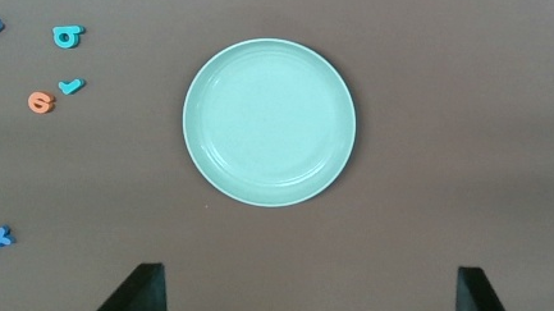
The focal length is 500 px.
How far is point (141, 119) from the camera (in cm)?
59.6
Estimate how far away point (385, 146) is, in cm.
60.0
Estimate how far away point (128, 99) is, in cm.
59.1
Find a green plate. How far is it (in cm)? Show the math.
Pixel: (270, 122)
Edge pixels: (182, 122), (356, 122)
Apparent size = 356 - 182 = 174 px
True size ≈ 20.1 cm
Depth = focal length * true size / apparent size = 500 * 20.1 / 174 = 57.8 cm
